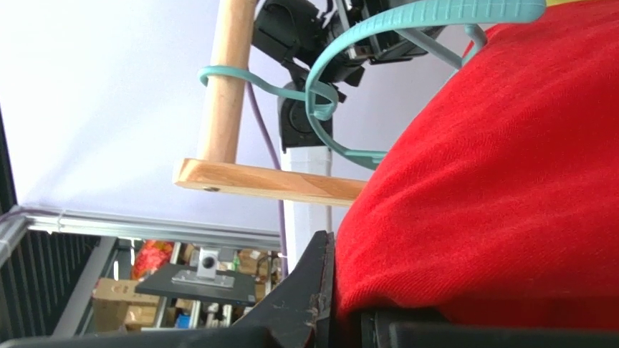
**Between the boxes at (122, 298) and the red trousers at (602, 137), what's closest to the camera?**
The red trousers.

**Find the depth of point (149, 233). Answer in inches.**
Approx. 37 in.

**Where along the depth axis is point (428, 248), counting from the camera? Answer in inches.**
Approx. 4 in.

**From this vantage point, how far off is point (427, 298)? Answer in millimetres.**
Approx. 80 mm.

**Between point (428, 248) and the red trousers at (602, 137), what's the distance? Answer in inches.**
Approx. 2 in.

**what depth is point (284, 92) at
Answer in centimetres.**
Approx. 47 cm.

